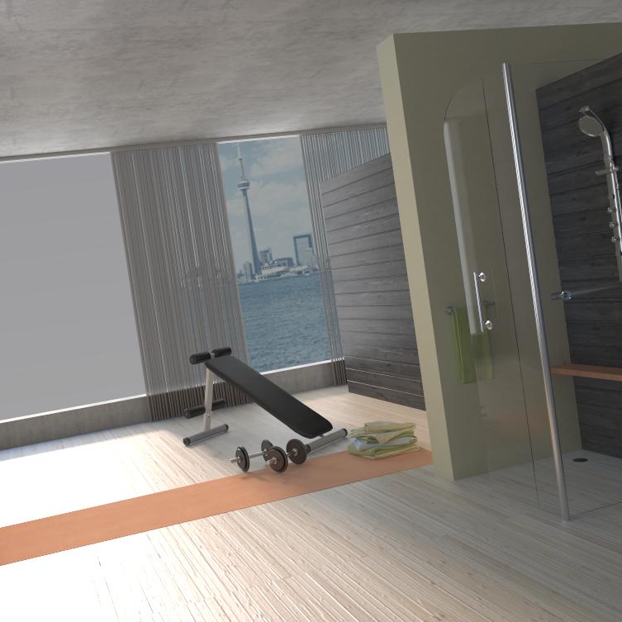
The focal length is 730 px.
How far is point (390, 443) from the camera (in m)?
4.948
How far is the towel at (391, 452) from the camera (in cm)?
496.4
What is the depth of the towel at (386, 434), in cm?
497.6
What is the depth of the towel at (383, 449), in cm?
496.5
